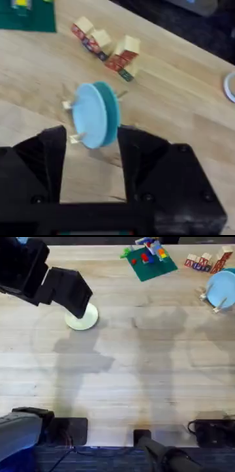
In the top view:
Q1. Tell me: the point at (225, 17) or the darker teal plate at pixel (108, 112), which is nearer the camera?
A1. The darker teal plate at pixel (108, 112).

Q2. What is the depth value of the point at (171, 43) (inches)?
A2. 24.0 in.

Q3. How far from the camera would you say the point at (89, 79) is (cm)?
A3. 50.1 cm.

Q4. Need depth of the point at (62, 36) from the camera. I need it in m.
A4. 0.494 m.

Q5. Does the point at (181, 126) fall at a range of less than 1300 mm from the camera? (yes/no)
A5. Yes.

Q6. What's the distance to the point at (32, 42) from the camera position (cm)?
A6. 46.4 cm.

